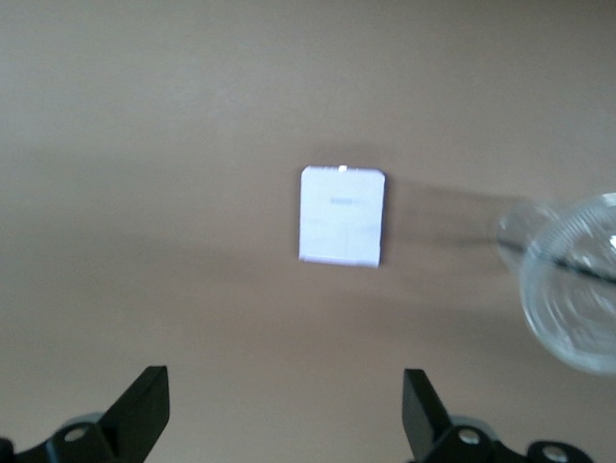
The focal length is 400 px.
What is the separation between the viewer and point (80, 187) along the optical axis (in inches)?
16.44

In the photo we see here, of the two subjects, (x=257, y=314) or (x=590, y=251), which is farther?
(x=257, y=314)

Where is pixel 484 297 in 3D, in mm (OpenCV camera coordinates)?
(162, 60, 361)

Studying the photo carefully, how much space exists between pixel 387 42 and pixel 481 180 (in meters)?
0.142

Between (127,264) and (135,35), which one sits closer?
(135,35)

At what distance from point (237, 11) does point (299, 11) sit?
0.056m

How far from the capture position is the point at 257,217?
388 mm

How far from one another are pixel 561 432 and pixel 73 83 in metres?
0.583

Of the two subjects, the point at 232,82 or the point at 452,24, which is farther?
the point at 232,82

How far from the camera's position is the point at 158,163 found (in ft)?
1.302

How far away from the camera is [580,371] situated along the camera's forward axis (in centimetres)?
35.8

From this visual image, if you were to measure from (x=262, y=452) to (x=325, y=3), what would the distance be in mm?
454

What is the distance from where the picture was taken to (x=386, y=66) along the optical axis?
340 millimetres

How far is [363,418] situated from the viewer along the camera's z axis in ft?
1.336

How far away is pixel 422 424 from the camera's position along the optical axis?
118 millimetres

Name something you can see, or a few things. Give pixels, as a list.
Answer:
- clear glass dish (591, 283)

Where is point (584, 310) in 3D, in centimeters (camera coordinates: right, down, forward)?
(16.1, 4.6, 22.6)

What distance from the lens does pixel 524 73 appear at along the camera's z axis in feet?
1.052
